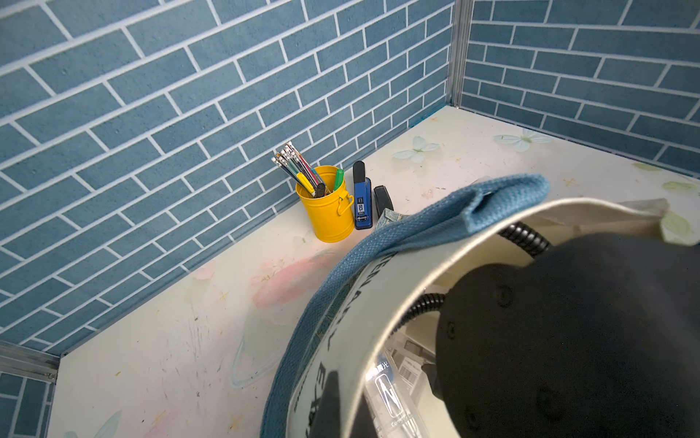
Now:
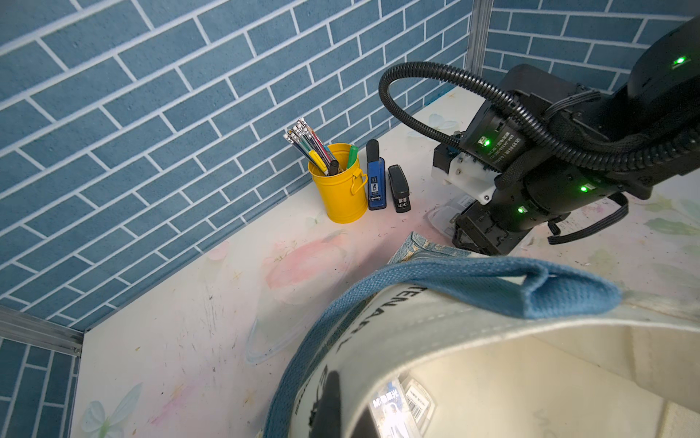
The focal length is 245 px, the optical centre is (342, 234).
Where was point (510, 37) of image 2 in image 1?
[486, 67]
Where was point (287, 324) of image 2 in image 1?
[273, 346]
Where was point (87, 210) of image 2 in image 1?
[69, 231]
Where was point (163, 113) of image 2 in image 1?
[151, 136]
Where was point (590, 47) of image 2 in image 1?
[557, 79]
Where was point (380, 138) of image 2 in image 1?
[366, 159]
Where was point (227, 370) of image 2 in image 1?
[212, 394]
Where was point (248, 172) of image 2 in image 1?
[236, 192]
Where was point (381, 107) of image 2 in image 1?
[367, 130]
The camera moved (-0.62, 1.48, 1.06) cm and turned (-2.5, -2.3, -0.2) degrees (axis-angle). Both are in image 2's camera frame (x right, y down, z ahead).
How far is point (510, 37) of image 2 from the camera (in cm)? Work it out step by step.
Match in image 1: (486, 67)
Lens distortion: small, but non-square pixels can throw off triangulation
Depth by eye ≈ 61.5 cm
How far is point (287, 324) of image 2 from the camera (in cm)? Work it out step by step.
Match in image 1: (273, 346)
Lens distortion: small, but non-square pixels can throw off triangulation
Depth by eye ≈ 41.2 cm
